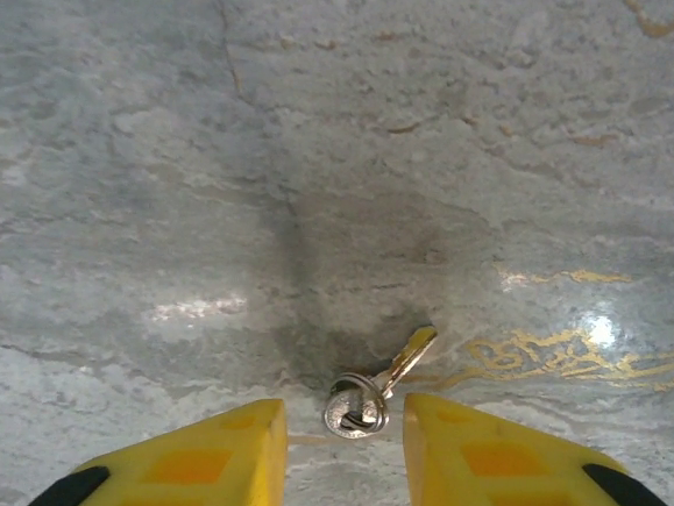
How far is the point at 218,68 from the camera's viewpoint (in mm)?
86

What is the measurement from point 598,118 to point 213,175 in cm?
7.5

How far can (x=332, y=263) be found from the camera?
0.096 meters

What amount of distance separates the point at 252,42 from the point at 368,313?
0.194 feet

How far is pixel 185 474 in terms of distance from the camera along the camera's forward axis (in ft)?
0.240

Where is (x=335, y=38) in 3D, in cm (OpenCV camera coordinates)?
(0.0, -3.9, 8.2)

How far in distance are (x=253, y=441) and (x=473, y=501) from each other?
34mm

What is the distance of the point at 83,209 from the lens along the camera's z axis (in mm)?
98

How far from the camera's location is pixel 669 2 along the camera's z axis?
0.075 metres

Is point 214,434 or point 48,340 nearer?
point 214,434

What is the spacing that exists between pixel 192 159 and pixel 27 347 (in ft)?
0.213

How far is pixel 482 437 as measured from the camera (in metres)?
0.073

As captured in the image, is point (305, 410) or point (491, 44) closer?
point (491, 44)

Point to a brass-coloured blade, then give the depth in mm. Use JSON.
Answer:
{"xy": [392, 375], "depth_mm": 102}

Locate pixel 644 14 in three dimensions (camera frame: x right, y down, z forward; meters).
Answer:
(0.053, -0.041, 0.076)

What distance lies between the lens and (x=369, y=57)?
8.3cm

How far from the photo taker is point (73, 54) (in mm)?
87
